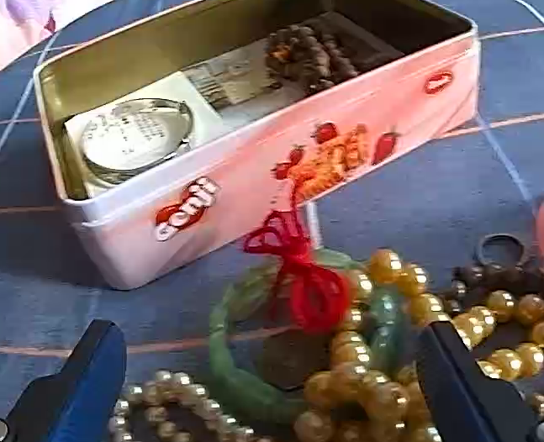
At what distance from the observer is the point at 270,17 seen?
32.0cm

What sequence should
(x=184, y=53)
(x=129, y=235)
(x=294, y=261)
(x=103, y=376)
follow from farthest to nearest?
(x=184, y=53) > (x=129, y=235) > (x=294, y=261) > (x=103, y=376)

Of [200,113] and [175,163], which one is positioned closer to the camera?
[175,163]

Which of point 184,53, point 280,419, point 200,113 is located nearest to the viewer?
point 280,419

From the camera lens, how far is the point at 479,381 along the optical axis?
87mm

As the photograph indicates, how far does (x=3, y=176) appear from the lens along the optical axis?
26.5 cm

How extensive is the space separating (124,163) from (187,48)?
0.096 meters

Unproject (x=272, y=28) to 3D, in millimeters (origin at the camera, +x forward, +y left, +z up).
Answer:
(326, 0, 127)

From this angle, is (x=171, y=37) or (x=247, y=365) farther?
(x=171, y=37)

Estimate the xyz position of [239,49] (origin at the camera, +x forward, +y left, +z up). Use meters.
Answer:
(0.325, 0.021, 0.112)

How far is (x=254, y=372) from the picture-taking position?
0.534ft

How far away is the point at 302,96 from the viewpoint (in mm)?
274

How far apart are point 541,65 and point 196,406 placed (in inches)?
10.19

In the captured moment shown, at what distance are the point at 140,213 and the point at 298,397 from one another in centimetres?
8.5

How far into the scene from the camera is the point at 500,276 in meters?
0.168

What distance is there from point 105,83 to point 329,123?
0.163m

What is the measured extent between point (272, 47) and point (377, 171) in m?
0.114

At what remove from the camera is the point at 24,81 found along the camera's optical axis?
338 mm

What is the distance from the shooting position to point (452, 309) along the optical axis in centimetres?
16.3

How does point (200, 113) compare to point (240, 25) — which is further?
point (240, 25)

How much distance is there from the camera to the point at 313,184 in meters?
0.213

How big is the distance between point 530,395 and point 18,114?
0.327 m

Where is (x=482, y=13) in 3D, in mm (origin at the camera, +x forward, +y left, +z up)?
(314, -145, 141)
